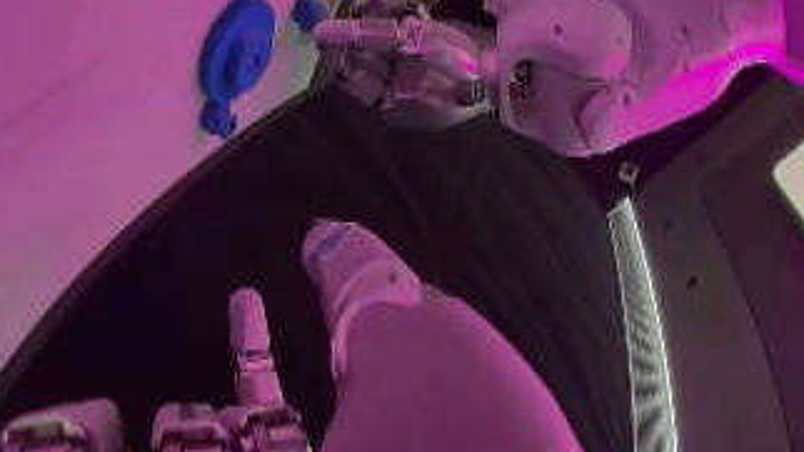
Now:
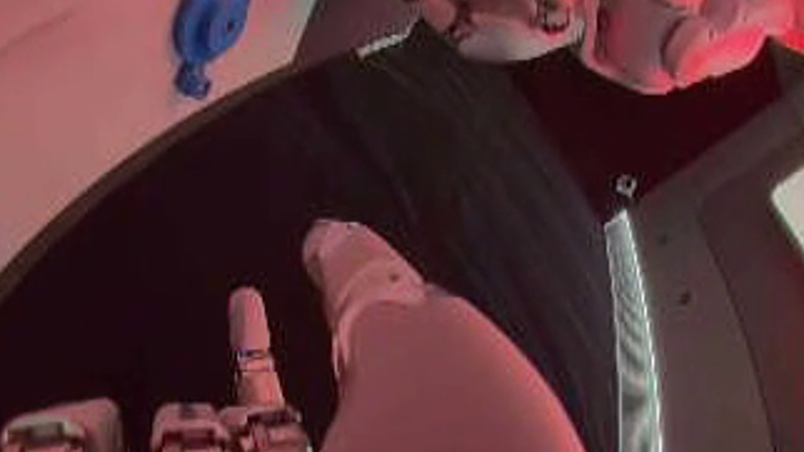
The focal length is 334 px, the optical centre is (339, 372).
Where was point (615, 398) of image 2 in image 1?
[627, 390]
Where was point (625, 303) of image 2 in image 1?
[632, 291]
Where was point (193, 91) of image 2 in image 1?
[219, 130]
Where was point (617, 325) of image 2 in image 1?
[626, 316]
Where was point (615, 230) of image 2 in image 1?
[619, 219]
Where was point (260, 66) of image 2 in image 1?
[281, 95]
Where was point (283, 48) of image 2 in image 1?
[302, 74]
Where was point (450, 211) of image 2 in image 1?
[458, 215]
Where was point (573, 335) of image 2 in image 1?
[583, 330]
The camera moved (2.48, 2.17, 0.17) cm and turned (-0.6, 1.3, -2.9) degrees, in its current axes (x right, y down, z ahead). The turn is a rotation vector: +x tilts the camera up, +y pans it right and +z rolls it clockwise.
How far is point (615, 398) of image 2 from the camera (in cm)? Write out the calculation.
In image 1: (627, 390)
Lens distortion: too large to triangulate
Depth ≈ 128.4 cm
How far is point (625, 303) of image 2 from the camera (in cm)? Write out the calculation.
In image 1: (632, 291)
Lens distortion: too large to triangulate
Depth ≈ 151.3 cm
